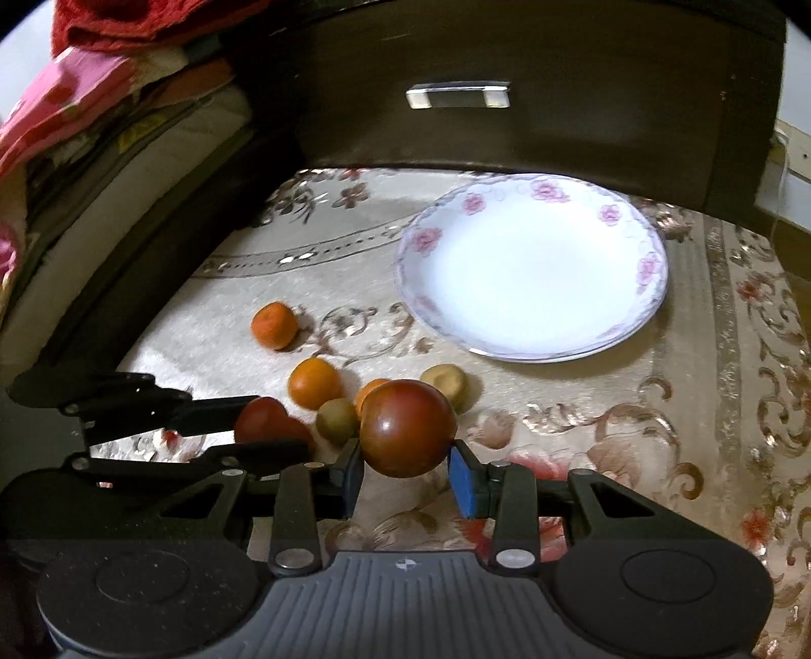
Should the operator aim the camera further right or left to frame the patterned beige cloth near (694, 412) in the middle? right
If this image were split down the middle into two tiles, which tile would lack the part of the patterned beige cloth near (694, 412), right or left? left
